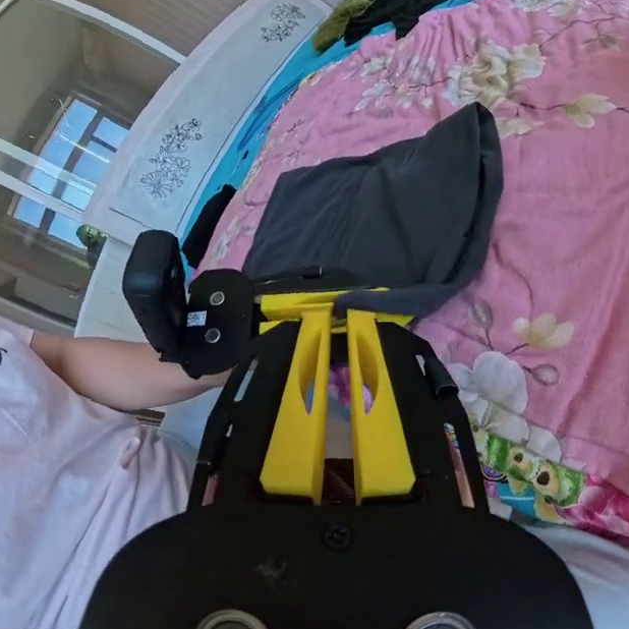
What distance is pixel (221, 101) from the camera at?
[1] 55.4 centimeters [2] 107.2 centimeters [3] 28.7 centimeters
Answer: [2] 107.2 centimeters
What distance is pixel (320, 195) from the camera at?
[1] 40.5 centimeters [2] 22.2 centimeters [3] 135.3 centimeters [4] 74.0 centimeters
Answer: [1] 40.5 centimeters
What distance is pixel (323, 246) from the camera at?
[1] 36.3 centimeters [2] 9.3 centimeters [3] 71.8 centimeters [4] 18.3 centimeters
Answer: [1] 36.3 centimeters
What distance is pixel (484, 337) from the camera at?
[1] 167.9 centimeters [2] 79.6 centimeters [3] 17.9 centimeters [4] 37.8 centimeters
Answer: [3] 17.9 centimeters
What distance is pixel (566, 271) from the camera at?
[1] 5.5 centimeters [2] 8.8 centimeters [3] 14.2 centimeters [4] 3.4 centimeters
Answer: [3] 14.2 centimeters
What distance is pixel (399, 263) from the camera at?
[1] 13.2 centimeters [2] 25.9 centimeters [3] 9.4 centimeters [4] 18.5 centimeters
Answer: [2] 25.9 centimeters
